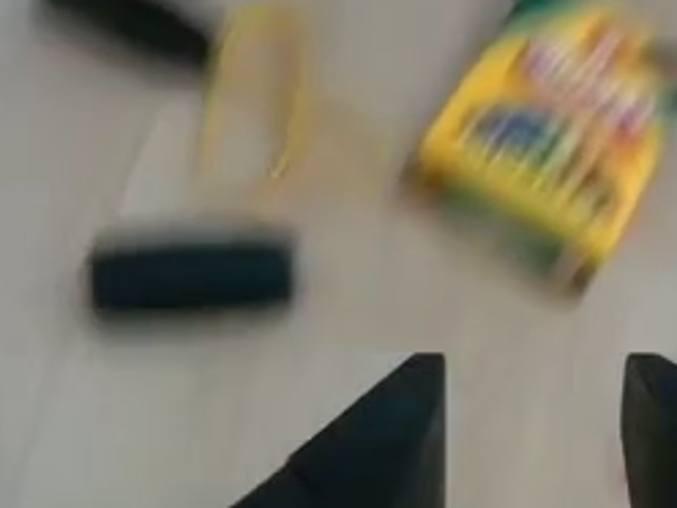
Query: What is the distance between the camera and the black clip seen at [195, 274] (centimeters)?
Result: 24.0 cm.
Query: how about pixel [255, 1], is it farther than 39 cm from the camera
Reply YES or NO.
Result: NO.
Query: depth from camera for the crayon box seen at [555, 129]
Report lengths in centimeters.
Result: 29.2 cm.
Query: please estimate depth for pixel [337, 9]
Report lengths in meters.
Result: 0.313 m.
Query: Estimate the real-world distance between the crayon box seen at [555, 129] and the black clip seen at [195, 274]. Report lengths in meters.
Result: 0.131 m.
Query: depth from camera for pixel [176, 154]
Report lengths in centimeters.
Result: 27.7 cm.
